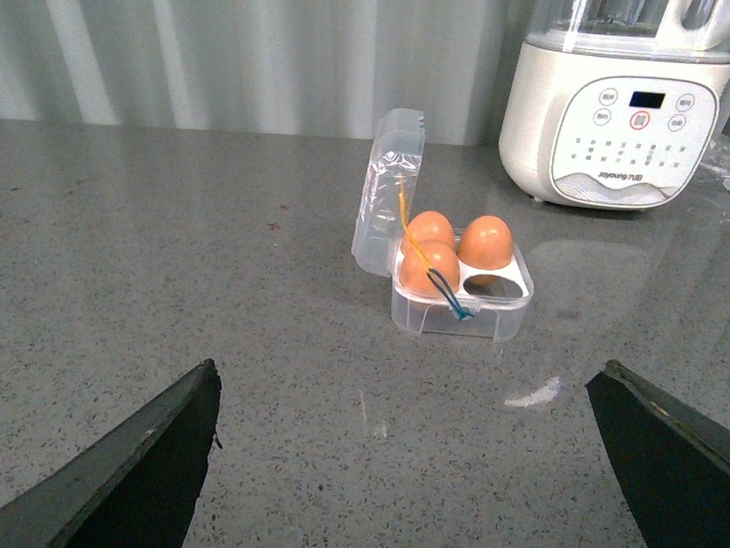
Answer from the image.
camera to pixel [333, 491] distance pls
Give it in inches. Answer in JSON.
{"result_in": 8.6}
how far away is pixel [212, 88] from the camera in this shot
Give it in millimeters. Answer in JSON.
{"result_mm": 710}
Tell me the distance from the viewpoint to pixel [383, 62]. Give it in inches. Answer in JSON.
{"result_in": 27.1}
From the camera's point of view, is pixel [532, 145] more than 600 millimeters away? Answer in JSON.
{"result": false}
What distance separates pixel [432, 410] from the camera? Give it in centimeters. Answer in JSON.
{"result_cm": 26.4}
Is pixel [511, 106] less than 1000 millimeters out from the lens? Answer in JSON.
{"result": true}
